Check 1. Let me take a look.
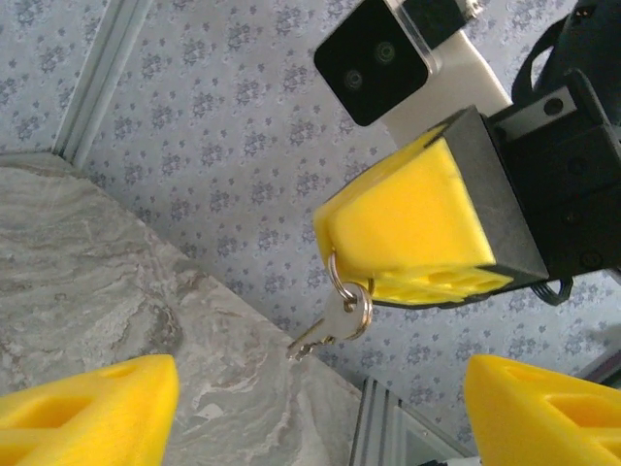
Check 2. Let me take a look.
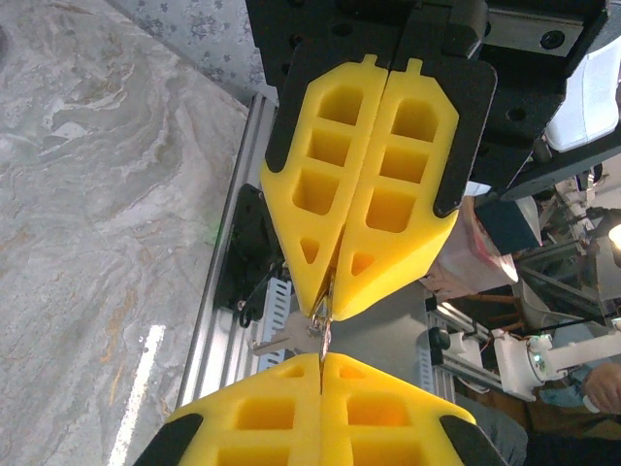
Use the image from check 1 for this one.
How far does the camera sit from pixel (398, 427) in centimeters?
66

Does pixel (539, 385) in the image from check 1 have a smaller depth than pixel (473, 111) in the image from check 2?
Yes.

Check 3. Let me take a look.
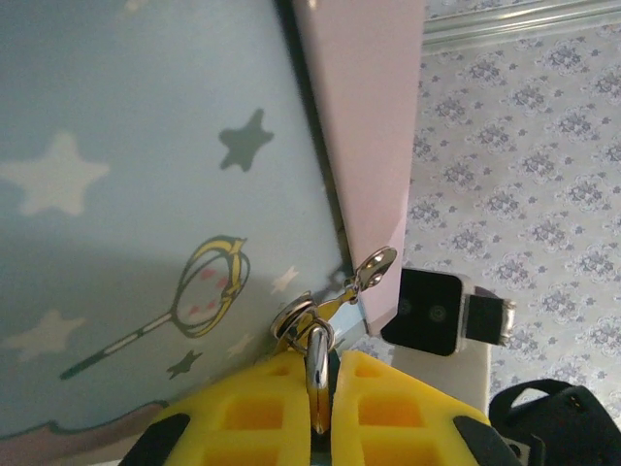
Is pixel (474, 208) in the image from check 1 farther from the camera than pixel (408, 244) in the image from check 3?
No.

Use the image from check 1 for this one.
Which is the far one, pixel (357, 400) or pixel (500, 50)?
pixel (357, 400)

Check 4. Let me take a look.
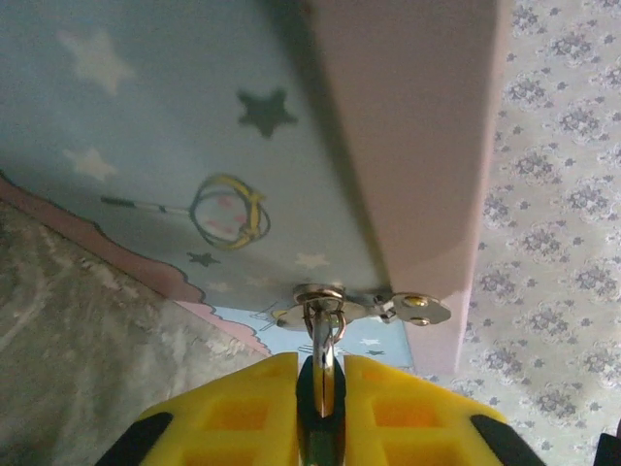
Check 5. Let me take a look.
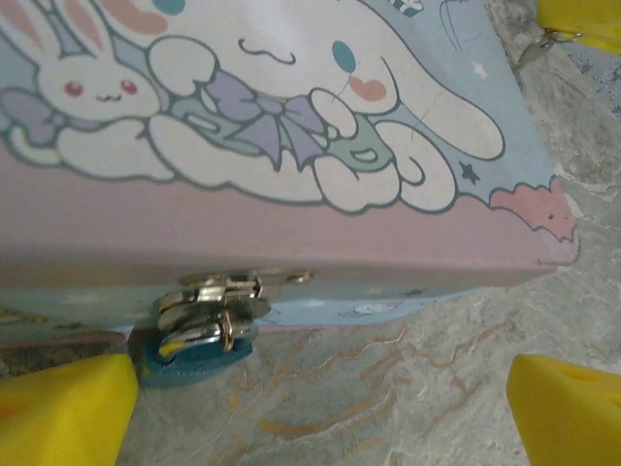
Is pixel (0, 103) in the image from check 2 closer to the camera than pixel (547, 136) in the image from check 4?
Yes.

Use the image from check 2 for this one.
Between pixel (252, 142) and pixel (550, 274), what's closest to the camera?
pixel (252, 142)

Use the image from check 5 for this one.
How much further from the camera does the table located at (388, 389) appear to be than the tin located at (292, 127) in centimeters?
8

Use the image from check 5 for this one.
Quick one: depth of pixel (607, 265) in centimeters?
26

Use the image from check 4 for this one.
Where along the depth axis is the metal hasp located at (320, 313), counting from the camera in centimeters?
8

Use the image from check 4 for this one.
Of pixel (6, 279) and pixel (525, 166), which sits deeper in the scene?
pixel (525, 166)

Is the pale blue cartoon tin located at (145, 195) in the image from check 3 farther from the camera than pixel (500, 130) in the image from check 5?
No.

